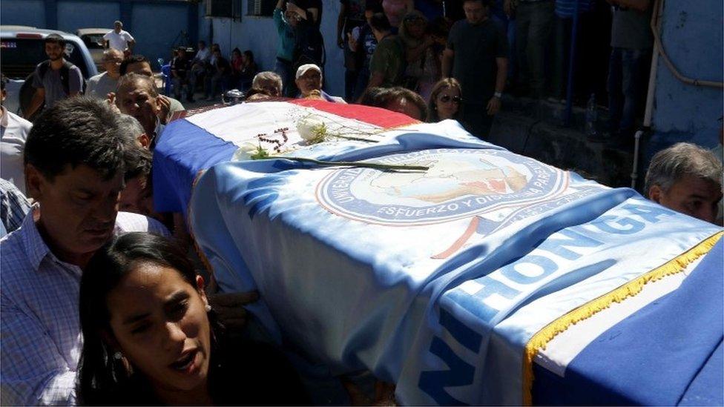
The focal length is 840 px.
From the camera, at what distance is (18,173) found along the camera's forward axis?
13.1 feet

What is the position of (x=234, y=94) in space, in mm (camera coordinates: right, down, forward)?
(-804, -689, 5297)

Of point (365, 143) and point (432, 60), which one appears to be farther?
point (432, 60)

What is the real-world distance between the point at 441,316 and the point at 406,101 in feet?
8.71

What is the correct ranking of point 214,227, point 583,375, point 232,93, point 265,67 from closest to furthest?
1. point 583,375
2. point 214,227
3. point 232,93
4. point 265,67

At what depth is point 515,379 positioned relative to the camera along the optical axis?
1494mm

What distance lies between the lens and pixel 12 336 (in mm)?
1821

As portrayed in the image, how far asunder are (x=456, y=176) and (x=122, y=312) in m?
1.00

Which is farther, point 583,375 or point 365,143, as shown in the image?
point 365,143

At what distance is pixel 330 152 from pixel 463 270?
1.03 meters

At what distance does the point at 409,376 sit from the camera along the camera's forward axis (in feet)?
5.54

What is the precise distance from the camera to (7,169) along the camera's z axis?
13.0 ft

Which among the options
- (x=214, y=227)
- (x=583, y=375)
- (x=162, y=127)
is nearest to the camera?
(x=583, y=375)

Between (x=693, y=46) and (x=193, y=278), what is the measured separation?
14.2 ft

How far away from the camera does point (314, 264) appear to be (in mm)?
2020

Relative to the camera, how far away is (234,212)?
2.38 meters

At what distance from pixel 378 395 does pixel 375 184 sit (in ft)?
2.08

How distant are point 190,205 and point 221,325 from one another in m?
0.80

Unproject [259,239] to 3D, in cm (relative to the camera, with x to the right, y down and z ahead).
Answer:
(-28, 10, 225)

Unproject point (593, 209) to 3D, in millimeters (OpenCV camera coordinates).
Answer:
(552, 14, 2002)

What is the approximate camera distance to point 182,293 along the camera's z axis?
175cm

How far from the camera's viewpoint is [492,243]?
69.3 inches
